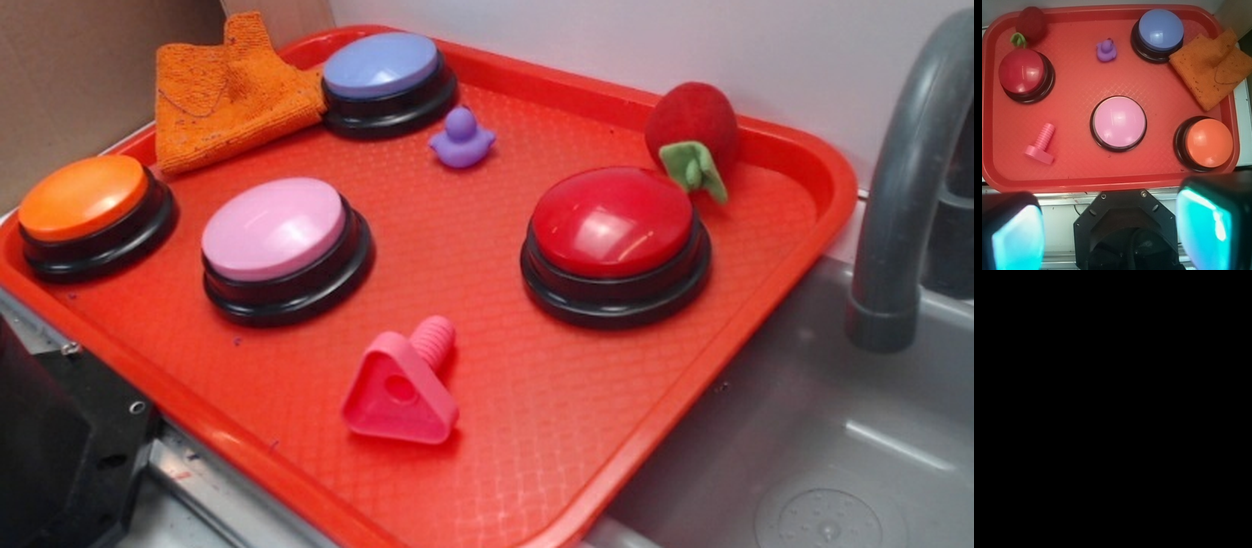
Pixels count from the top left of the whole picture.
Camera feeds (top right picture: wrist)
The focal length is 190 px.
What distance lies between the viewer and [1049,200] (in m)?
0.271

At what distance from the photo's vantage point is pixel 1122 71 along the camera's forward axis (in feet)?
0.984

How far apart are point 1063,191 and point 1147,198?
0.119m

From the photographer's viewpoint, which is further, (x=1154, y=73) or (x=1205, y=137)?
(x=1154, y=73)

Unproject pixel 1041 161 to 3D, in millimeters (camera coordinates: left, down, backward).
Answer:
(104, 36, -253)

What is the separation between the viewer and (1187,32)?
31.6 cm

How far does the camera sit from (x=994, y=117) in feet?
0.919

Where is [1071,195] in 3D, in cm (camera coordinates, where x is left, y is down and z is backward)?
(6.8, 9.1, -27.5)

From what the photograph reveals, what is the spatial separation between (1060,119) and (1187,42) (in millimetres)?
249

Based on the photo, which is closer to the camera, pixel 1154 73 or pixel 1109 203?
pixel 1109 203

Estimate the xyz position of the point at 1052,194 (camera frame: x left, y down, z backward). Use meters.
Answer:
(0.096, 0.090, -0.271)

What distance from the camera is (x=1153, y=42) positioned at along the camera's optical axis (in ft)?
0.912

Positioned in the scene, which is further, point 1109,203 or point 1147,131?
point 1147,131

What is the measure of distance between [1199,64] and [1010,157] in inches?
12.93

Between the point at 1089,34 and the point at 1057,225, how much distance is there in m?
0.311

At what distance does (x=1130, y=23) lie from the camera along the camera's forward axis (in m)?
0.310

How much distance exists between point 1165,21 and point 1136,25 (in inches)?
1.74

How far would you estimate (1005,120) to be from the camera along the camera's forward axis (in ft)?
0.922

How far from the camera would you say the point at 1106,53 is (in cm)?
28.6

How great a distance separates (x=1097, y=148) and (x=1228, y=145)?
0.189 m

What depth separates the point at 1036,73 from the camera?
0.260 m
